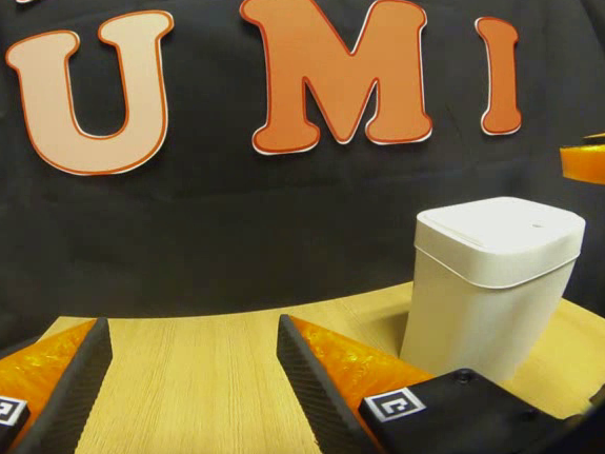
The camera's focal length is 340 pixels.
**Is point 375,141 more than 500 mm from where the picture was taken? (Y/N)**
N.

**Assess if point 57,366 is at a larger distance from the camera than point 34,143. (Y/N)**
N.

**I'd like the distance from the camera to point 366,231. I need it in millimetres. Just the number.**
368

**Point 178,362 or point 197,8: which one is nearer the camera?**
point 197,8

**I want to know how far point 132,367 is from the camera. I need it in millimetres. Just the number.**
282

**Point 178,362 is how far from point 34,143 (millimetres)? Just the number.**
294

